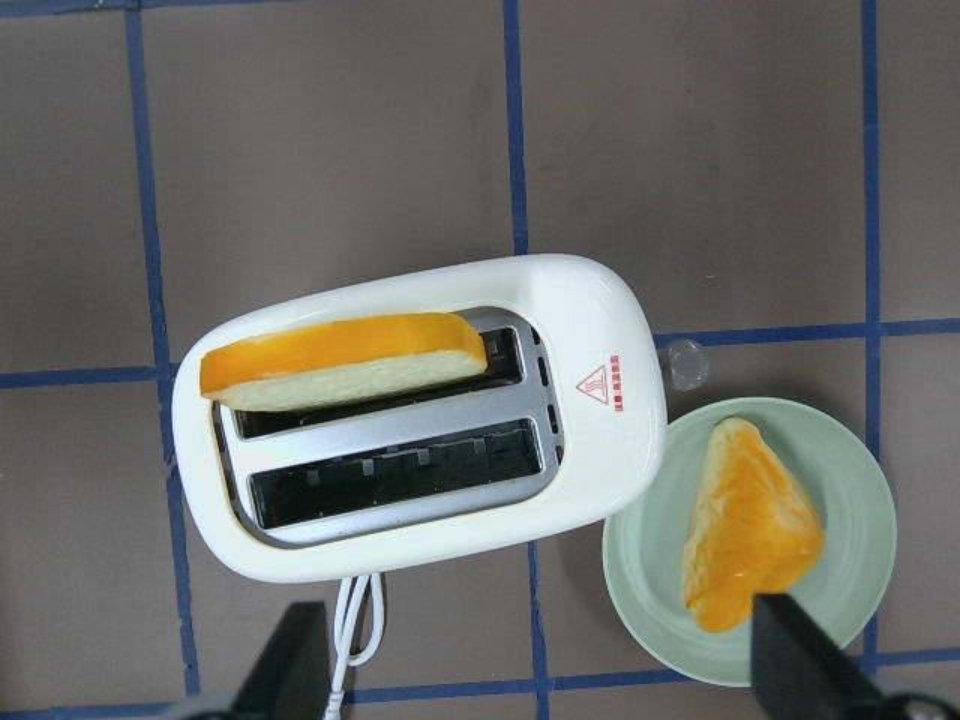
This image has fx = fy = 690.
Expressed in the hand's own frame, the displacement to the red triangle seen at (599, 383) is 39 millimeters right, 34 millimeters up and 153 millimeters forward.
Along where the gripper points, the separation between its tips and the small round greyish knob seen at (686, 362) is 316 millimeters.
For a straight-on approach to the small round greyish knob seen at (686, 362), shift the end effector 125 millimeters right and 28 millimeters up.
